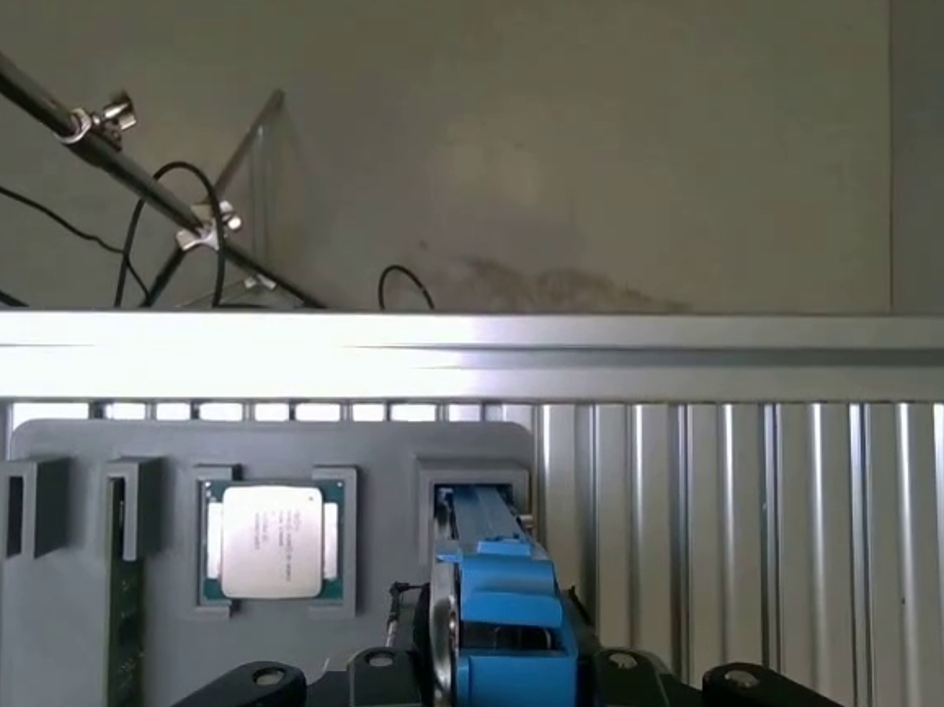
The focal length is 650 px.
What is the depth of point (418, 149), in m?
1.120
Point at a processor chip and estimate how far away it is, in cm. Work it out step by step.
Location: (273, 549)
Endpoints: (271, 485), (271, 598)
Size in the image = 598 - 485 = 113 px
Real size ≈ 4.3 cm
Distance = focal length * real size / size in the image = 650 * 4.3 / 113 = 24.7 cm
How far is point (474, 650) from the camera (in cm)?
10.1
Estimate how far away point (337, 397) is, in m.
0.267
